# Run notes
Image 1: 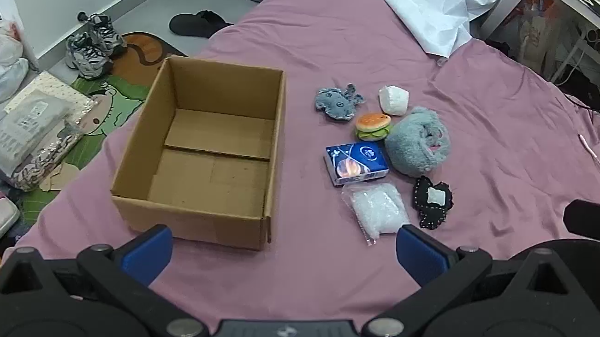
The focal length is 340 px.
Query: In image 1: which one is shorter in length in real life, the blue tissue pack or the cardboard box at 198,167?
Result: the blue tissue pack
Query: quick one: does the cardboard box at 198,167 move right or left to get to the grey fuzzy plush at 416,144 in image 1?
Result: right
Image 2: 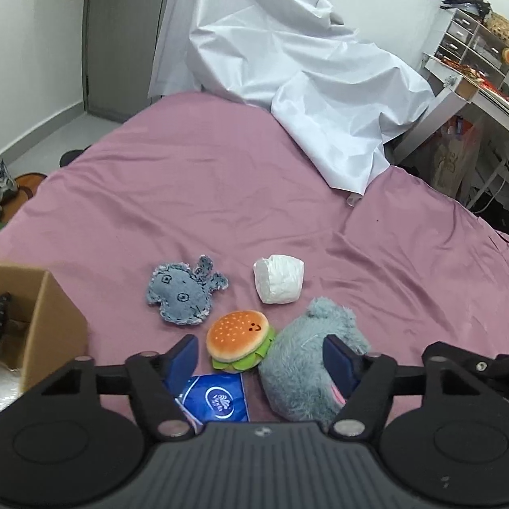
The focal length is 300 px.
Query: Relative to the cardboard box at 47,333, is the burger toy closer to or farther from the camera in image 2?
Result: farther
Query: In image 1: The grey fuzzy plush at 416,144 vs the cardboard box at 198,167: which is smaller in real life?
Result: the grey fuzzy plush
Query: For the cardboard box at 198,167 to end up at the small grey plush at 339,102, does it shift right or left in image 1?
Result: right
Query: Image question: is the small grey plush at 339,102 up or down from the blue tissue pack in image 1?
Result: up
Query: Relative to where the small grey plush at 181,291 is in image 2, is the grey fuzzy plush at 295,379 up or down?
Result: down
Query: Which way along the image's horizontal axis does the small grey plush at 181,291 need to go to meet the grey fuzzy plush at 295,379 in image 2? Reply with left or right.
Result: right
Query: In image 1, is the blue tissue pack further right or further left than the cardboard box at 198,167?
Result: right
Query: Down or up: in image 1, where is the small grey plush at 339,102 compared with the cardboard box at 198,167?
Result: up
